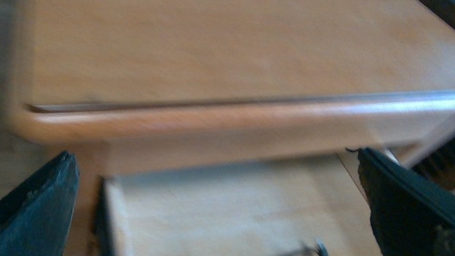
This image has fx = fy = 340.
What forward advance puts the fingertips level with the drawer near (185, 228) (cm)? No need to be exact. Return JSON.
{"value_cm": 17}
